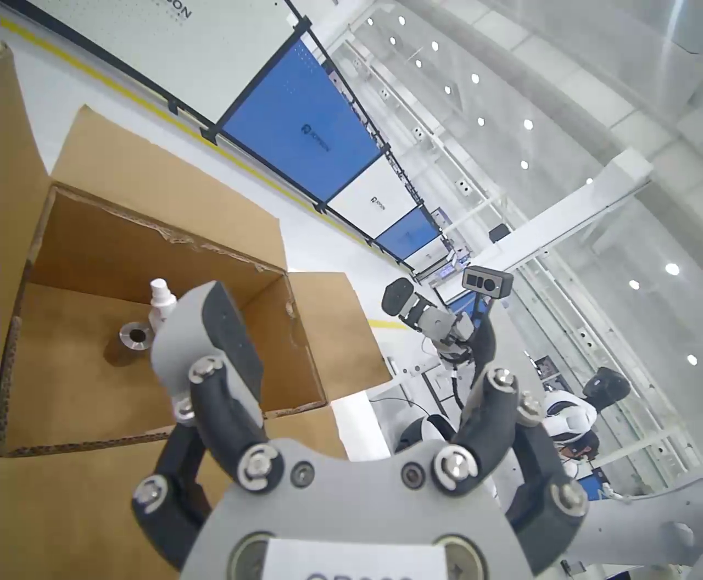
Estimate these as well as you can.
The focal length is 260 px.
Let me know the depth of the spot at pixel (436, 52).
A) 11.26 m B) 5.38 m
B
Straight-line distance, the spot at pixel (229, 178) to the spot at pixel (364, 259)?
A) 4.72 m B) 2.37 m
B
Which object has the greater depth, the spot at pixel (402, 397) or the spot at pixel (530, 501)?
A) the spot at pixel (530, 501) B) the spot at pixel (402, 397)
B
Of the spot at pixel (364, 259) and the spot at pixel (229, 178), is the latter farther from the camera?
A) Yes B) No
B
